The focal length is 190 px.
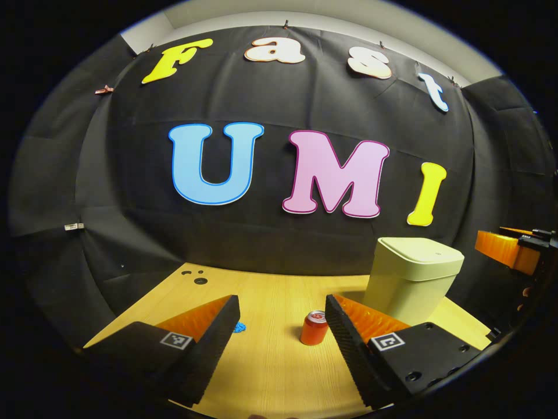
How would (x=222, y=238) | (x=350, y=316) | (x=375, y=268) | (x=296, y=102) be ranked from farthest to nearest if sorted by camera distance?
(x=222, y=238) → (x=296, y=102) → (x=375, y=268) → (x=350, y=316)

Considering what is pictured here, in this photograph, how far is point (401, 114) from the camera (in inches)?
19.45

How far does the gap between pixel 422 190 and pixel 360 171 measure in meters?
0.297

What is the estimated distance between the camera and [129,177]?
1.863ft

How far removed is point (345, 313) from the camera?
10.5 cm

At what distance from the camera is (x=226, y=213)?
2.080 feet

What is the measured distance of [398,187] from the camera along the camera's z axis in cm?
57.9

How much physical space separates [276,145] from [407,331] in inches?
24.02

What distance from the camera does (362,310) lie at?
0.349 ft

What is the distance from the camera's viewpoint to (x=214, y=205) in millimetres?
621

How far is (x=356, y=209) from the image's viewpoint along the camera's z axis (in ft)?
1.994

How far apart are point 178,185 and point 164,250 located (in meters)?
0.332

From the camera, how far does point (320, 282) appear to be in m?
0.687

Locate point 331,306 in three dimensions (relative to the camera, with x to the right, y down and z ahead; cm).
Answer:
(4.1, 8.8, 12.6)

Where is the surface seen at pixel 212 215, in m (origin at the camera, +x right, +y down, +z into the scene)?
(-0.238, 0.021, 0.634)

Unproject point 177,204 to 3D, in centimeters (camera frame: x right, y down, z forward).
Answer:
(-37.3, -2.3, 61.4)

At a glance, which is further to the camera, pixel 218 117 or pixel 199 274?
pixel 199 274

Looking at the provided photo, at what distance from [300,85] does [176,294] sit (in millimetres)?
930

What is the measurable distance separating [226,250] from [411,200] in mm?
756

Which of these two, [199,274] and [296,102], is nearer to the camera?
[296,102]

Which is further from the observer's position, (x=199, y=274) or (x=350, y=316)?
(x=199, y=274)

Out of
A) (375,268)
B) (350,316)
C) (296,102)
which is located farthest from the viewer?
(296,102)

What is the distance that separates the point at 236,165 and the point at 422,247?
59.8 cm
